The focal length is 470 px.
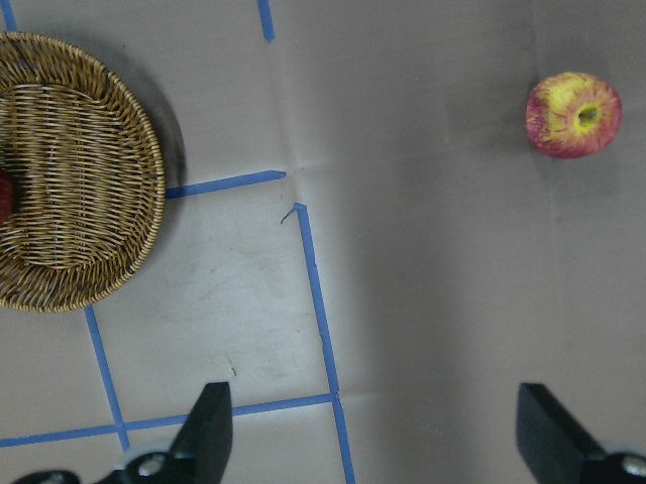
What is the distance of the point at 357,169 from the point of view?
1.467ft

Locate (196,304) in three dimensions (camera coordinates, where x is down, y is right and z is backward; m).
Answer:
(0.063, -0.138, -0.480)

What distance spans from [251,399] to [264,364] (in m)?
0.043

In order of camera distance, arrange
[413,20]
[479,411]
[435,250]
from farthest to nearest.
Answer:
[479,411]
[435,250]
[413,20]

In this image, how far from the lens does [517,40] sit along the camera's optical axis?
418 mm

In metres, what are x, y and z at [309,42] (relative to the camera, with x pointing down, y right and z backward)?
(-0.179, -0.020, -0.424)

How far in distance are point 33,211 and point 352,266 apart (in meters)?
0.317

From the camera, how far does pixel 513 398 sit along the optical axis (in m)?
0.488

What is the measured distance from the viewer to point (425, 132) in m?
0.437

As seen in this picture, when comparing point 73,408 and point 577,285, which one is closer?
point 577,285

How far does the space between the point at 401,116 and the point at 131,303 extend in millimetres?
326

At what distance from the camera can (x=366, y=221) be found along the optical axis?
0.457 metres

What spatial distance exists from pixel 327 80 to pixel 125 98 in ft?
0.580

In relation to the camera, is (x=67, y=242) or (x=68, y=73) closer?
(x=68, y=73)

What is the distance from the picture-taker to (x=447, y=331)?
18.79 inches

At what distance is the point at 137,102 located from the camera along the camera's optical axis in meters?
0.399

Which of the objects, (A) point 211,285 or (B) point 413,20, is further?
(A) point 211,285

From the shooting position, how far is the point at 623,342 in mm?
475

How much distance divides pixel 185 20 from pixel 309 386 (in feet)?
1.228

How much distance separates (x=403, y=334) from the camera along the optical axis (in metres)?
0.479

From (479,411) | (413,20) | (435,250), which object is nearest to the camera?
(413,20)

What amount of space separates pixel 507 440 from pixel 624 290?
195 millimetres

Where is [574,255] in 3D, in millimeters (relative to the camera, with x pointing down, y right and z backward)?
(13, 236, -458)
